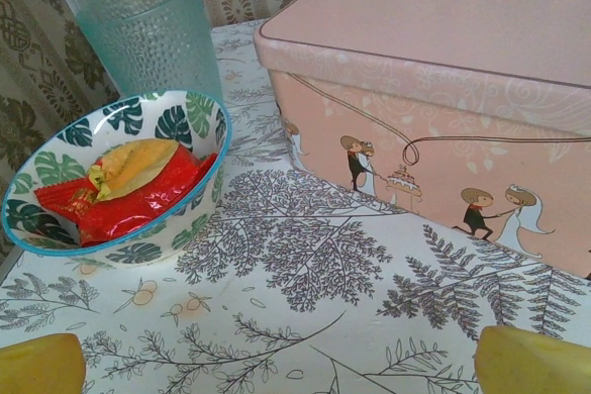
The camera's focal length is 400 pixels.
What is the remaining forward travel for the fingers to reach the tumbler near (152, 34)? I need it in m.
~0.175 m
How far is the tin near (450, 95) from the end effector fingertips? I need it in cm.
~10.7 cm
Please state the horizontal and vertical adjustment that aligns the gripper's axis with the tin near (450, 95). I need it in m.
Right: 0.062 m, up: 0.047 m
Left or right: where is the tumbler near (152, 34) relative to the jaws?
Left
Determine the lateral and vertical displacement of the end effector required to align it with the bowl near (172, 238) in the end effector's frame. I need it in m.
Left: 0.049 m, down: 0.022 m
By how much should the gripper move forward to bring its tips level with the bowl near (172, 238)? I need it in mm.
~90 mm
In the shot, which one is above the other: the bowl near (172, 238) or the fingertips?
The bowl near (172, 238)
